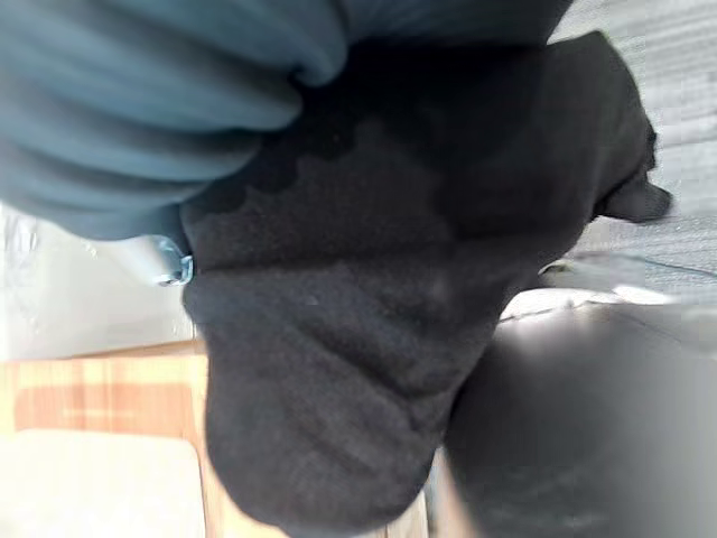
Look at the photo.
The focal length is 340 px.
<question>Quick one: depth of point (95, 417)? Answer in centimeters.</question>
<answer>33.5 centimeters.</answer>
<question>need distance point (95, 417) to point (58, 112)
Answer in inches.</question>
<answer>15.4 inches.</answer>
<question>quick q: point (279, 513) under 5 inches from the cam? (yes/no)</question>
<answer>Yes.</answer>
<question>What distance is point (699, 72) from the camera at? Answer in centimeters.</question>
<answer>53.2 centimeters.</answer>
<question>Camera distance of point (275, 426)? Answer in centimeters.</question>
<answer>7.5 centimeters.</answer>
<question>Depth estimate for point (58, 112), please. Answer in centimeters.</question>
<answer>4.7 centimeters.</answer>
